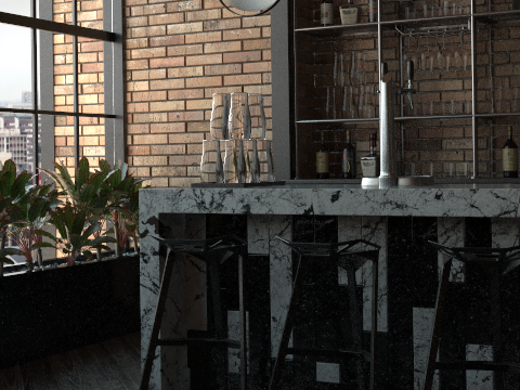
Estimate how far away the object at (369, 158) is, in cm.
589.6
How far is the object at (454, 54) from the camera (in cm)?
575.1
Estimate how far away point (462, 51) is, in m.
5.511
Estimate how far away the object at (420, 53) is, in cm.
584.7
